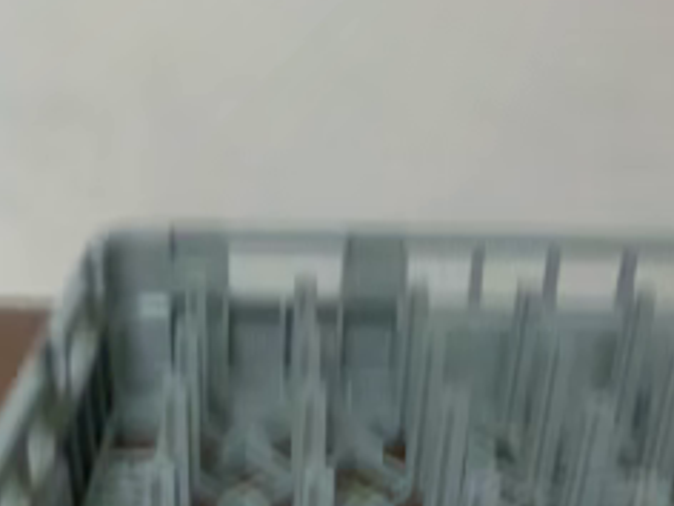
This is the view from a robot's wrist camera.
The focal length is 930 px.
- I'm trying to tell which is farther from the camera, the surface at (455, 270) or the surface at (35, 358).
= surface at (455, 270)
- Quick one: the surface at (341, 41) nearer the lens than the surface at (618, 390)? Answer yes or no.
= No
- Let me know the depth of the surface at (281, 261). I need it in inches. Number only.
= 20.0
- For this image, determine the depth of the surface at (178, 198). I need it in inches. Number only.
= 23.4
- From this vantage point, how far off is the surface at (501, 95) (inches)? Number only.
= 23.0
